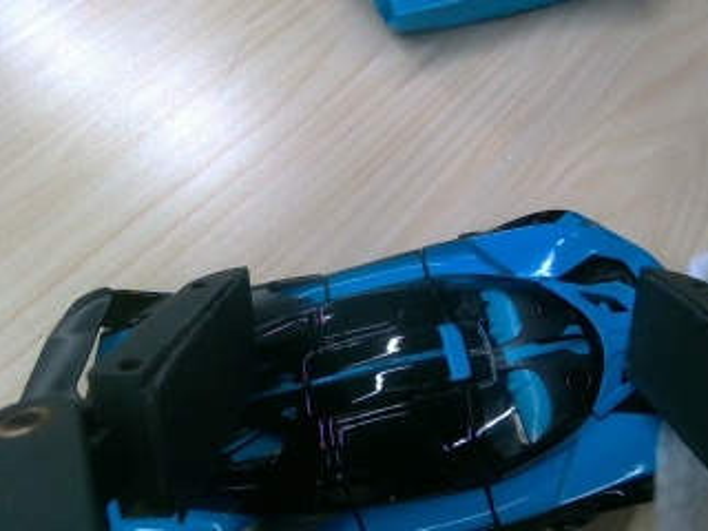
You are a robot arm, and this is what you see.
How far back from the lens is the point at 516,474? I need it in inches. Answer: About 3.4 inches
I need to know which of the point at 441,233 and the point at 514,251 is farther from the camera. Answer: The point at 441,233
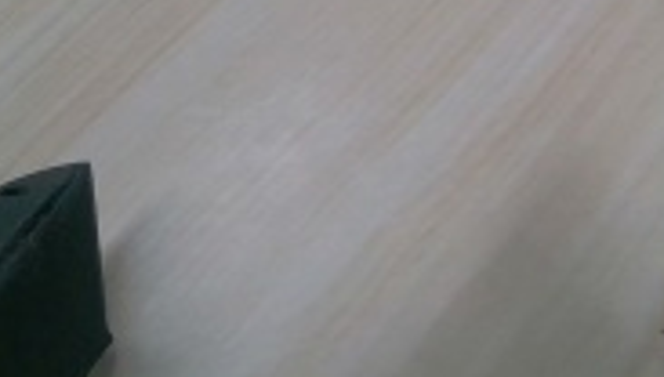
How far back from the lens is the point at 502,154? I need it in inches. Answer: About 4.8 inches
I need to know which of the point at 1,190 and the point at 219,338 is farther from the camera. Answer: The point at 219,338
